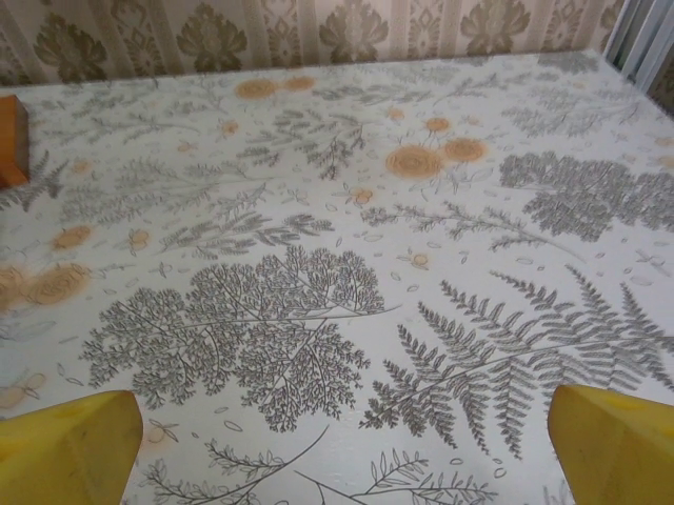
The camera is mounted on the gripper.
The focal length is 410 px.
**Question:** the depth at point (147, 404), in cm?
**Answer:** 18.7 cm

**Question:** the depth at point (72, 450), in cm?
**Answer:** 7.1 cm

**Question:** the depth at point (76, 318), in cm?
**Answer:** 22.0 cm

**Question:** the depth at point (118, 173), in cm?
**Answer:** 30.7 cm

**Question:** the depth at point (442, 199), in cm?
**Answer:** 27.3 cm

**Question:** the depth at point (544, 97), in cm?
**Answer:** 35.7 cm

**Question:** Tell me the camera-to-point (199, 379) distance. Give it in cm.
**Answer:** 19.4 cm

